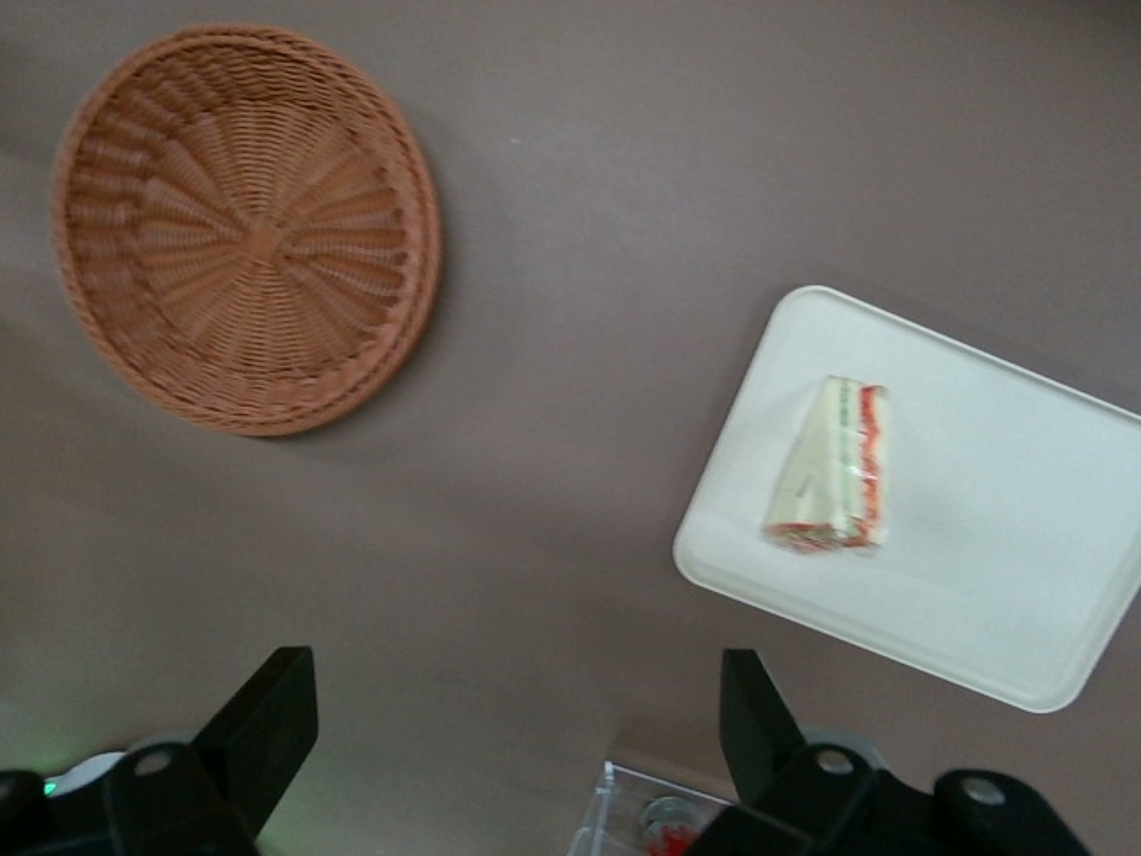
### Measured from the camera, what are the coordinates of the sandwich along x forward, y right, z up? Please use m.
(0.501, 0.187, -0.023)

